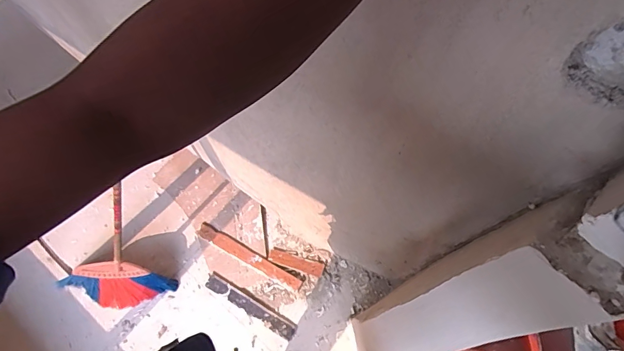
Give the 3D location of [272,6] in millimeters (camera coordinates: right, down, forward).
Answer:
(-20, -87, 202)

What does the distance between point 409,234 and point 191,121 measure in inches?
26.75

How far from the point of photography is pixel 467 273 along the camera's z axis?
0.487 metres

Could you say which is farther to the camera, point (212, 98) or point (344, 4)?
point (212, 98)

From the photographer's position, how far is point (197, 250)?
1.417 meters

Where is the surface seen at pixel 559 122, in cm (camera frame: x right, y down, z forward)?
(22.7, -4.9, 35.1)

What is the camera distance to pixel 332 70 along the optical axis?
454 mm

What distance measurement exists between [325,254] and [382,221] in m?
0.574

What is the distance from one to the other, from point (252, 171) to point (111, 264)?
23.55 inches

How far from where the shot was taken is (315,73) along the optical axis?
48.1cm

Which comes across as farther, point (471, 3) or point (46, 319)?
point (46, 319)

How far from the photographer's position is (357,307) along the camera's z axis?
1.319 meters

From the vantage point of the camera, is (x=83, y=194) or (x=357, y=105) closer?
(x=83, y=194)

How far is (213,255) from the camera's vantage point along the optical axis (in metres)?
1.396

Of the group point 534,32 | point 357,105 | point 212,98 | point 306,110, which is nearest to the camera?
point 212,98

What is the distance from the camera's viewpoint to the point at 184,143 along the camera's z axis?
0.250 meters

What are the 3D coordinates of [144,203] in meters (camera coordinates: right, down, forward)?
(-0.625, 0.103, 1.505)

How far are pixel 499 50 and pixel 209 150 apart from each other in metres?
0.917

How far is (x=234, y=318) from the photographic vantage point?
1.329 m

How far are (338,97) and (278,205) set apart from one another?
69.3 centimetres

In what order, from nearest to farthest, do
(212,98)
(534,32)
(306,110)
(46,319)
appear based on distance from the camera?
(212,98) < (534,32) < (306,110) < (46,319)

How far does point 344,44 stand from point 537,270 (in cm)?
29.9

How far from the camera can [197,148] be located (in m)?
1.146
